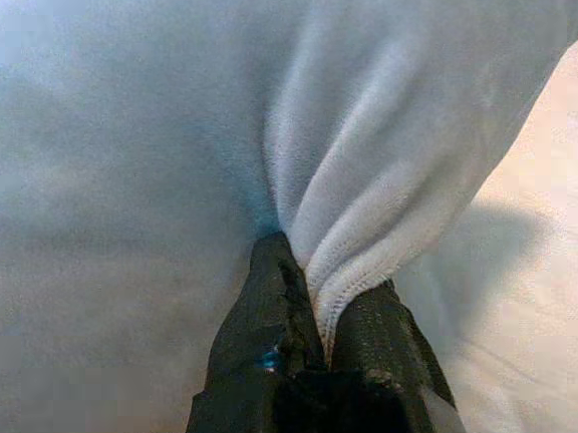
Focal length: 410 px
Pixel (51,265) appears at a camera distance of 8.6cm.
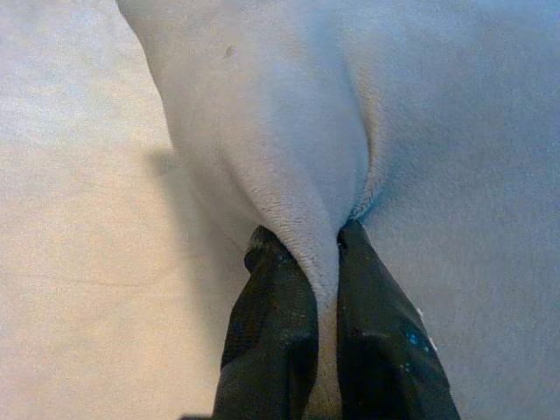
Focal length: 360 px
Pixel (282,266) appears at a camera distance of 6.8cm.
